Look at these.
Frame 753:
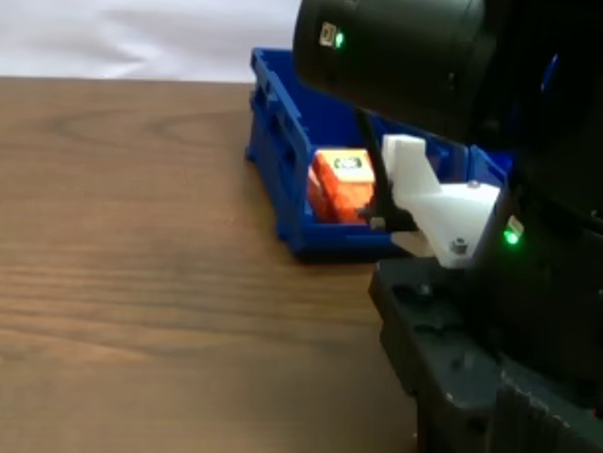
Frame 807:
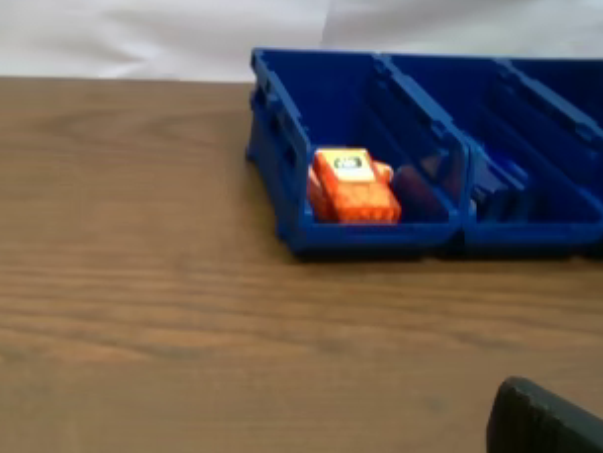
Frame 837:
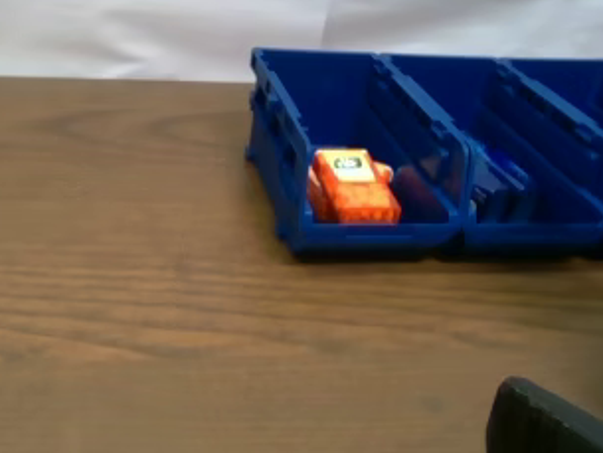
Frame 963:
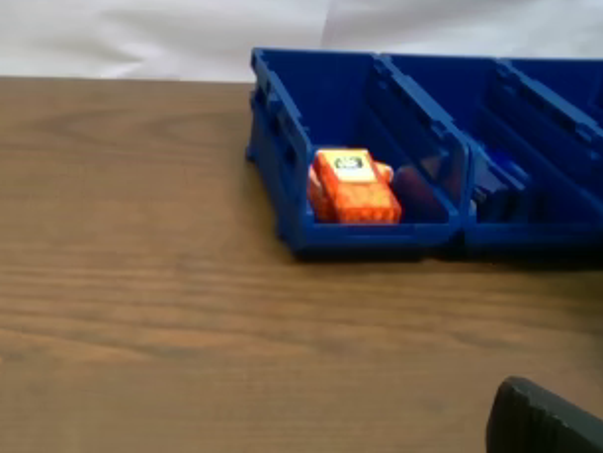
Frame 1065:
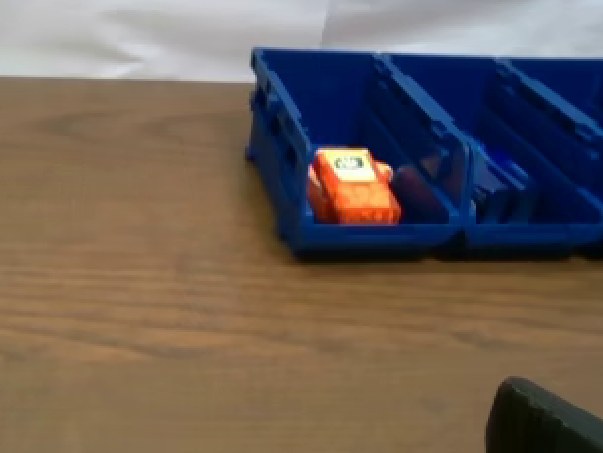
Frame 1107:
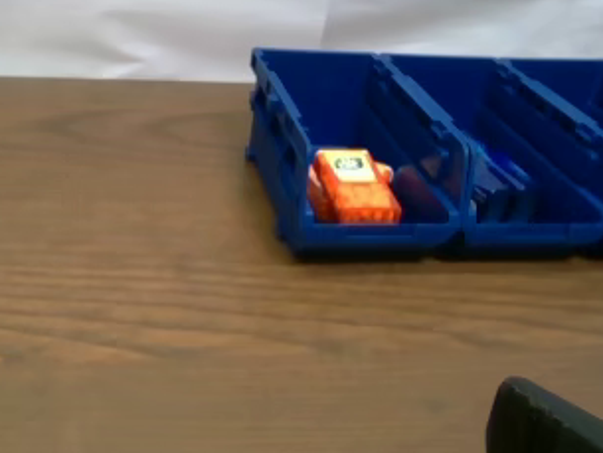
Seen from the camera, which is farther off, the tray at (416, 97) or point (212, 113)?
Point (212, 113)
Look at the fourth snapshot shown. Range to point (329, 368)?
About 343 millimetres
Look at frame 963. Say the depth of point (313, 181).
About 421 millimetres
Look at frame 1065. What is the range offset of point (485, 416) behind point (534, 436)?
About 248 millimetres
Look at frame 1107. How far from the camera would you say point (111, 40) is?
About 566 millimetres
